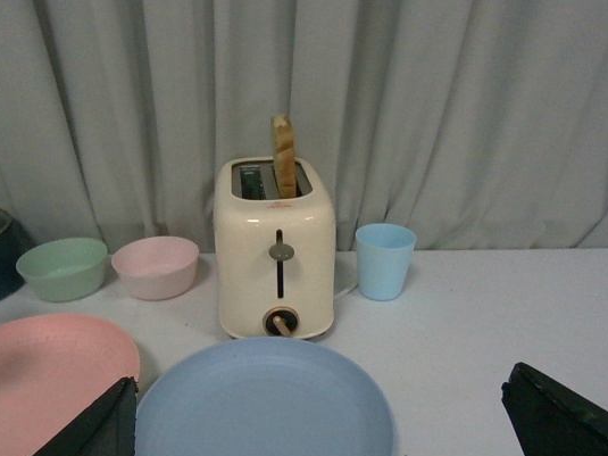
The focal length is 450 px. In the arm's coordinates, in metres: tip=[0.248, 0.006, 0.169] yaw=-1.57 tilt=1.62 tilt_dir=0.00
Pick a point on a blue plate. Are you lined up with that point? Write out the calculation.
Blue plate: pixel (264, 437)
Going straight down, the gripper lands: below the image
Gap right in the image: about -0.015 m
Gap up in the image: about 0.214 m
Image right, in the arm's axes = (cos(yaw), sin(yaw)) = (cos(-1.57), sin(-1.57)) = (0.001, -1.000)
Image up, in the arm's axes = (-sin(yaw), cos(yaw)) = (1.000, 0.001)
Move = gap right * image right + gap up * image up = -0.015 * (0.001, -1.000) + 0.214 * (1.000, 0.001) = (0.214, 0.015) m
Target = tip + move = (0.248, 0.006) + (0.214, 0.015) = (0.462, 0.021) m
Length of the move = sqrt(0.214^2 + 0.015^2) = 0.215 m
Lined up (within 0.02 m)? 0.215 >= 0.02, so no
